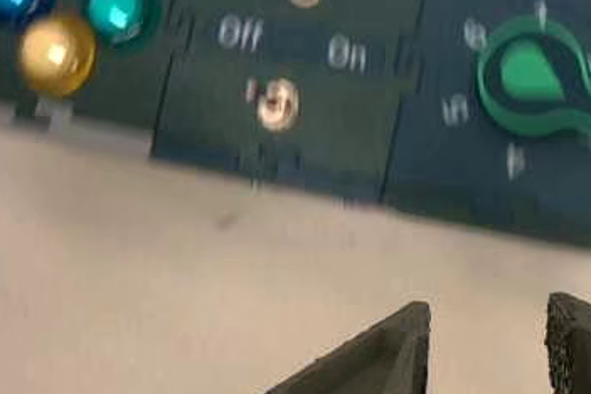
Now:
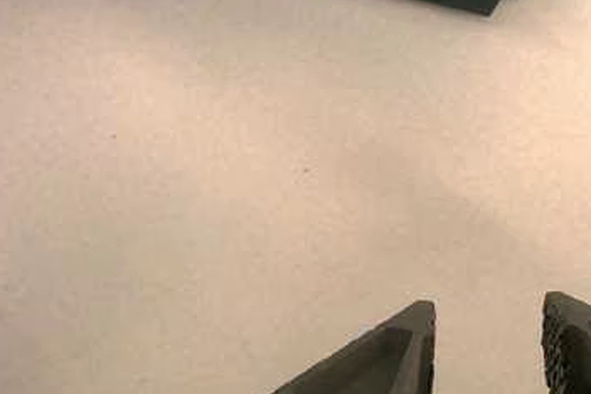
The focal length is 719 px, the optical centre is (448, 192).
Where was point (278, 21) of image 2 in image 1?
[404, 257]
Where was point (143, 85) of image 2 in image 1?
[291, 317]
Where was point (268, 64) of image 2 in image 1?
[396, 296]
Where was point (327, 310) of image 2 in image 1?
out of view
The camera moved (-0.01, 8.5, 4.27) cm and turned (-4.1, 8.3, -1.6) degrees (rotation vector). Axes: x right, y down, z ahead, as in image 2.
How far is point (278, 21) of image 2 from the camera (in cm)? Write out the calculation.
Same point in image 1: (404, 257)
Lens distortion: small
With the camera's turn undone = (404, 257) rotated by (4.1, -8.3, 1.6) degrees = (297, 203)
Parallax in y = 203 - 21 = 182 px
Pixels from centre = 203 - 192 = 11 px
Depth = (focal length * move down - pixels from centre * move ahead) / parallax = (719 * 8.5 - 11 * 4.27) / 182 = (6111.5 - 46.97) / 182 = 6064.53 / 182 = 33.3 cm
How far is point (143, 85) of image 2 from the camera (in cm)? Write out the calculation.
Same point in image 1: (291, 317)
Lens distortion: small
With the camera's turn undone = (291, 317) rotated by (4.1, -8.3, 1.6) degrees = (177, 263)
Parallax in y = 263 - 85 = 178 px
Pixels from centre = 263 - 192 = 71 px
Depth = (focal length * move down - pixels from centre * move ahead) / parallax = (719 * 8.5 - 71 * 4.27) / 178 = (6111.5 - 303.17) / 178 = 5808.33 / 178 = 32.6 cm
